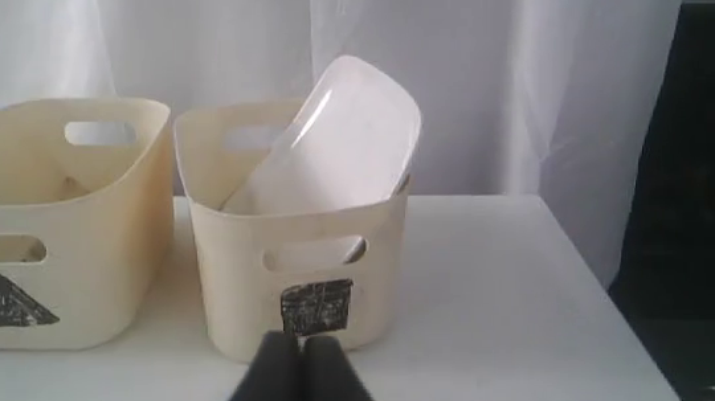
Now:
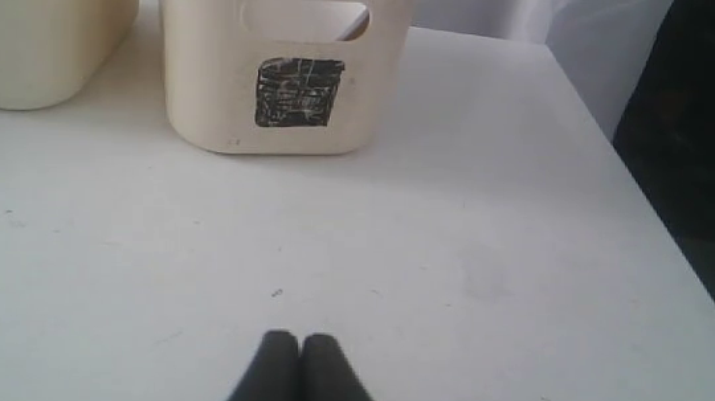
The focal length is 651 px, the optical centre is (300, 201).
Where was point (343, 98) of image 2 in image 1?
[356, 305]
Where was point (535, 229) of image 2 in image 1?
[549, 397]
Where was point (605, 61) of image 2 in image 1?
[599, 195]
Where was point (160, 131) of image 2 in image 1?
[205, 349]
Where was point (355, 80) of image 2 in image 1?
[364, 290]
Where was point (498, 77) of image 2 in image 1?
[498, 237]
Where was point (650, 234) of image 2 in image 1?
[657, 386]
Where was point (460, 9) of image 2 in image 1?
[455, 170]
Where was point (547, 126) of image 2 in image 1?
[548, 283]
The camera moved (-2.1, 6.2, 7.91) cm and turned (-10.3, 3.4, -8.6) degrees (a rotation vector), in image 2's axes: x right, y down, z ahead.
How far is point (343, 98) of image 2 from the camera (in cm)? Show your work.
In image 1: (356, 305)
Lens distortion: small
With the camera's turn undone = (356, 305) rotated by (10.3, -3.4, 8.6) degrees = (310, 192)
Parallax in y = 192 − 98 = 94 px
Pixels from centre = 192 − 201 = -9 px
Depth = (focal length × move down − pixels from centre × move ahead) / parallax = (651 × 6.2 − (-9) × 7.91) / 94 = (4036.2 − (-71.19)) / 94 = 4107.39 / 94 = 43.7 cm
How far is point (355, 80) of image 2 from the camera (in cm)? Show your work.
In image 1: (364, 290)
Lens distortion: small
With the camera's turn undone = (364, 290) rotated by (10.3, -3.4, 8.6) degrees = (320, 178)
Parallax in y = 178 − 80 = 98 px
Pixels from centre = 178 − 201 = -23 px
Depth = (focal length × move down − pixels from centre × move ahead) / parallax = (651 × 6.2 − (-23) × 7.91) / 98 = (4036.2 − (-181.93)) / 98 = 4218.13 / 98 = 43.0 cm
